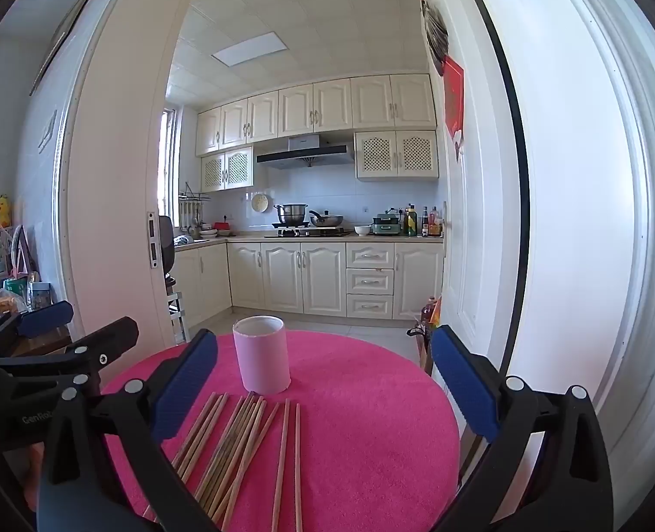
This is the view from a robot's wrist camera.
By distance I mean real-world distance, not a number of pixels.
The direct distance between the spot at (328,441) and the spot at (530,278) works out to 0.40 m.
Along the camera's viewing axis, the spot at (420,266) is 2.12 m out.
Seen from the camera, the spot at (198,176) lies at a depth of 2.83 m.
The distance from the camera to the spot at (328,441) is 0.28 m.
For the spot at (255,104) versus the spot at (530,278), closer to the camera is the spot at (530,278).
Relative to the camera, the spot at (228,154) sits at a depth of 2.71 m.
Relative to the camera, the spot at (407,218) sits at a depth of 2.28 m.
